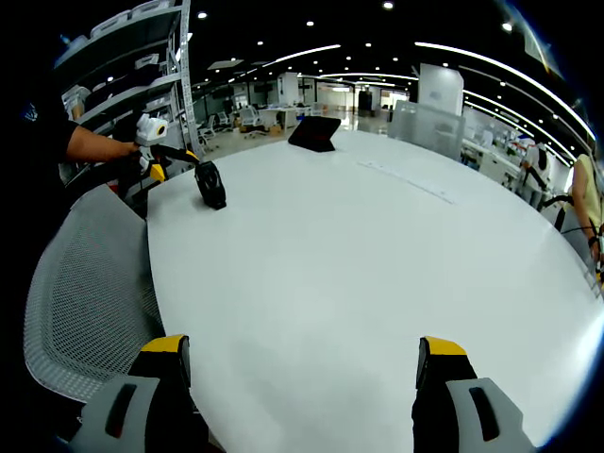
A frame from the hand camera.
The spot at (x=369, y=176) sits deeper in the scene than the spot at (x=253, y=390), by 34 cm.
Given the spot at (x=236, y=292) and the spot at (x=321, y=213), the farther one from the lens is the spot at (x=321, y=213).
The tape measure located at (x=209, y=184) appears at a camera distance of 36 cm.
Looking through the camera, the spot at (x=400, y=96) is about 421 cm away.
